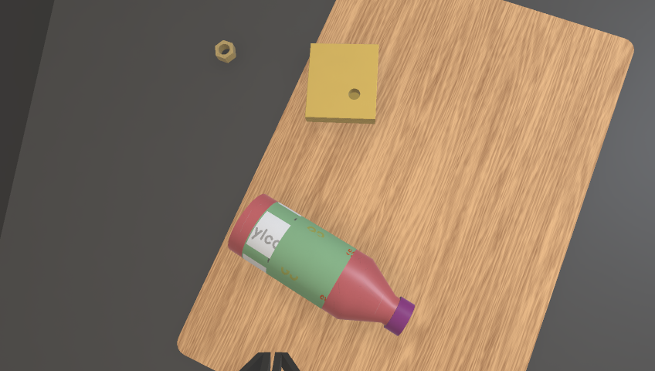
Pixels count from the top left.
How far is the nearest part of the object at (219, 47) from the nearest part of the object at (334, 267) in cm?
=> 16.1 cm.
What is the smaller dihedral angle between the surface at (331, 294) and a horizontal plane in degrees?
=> 25°.
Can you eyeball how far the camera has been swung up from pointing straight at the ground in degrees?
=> 12°.
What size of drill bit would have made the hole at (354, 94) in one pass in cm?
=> 1.2 cm.
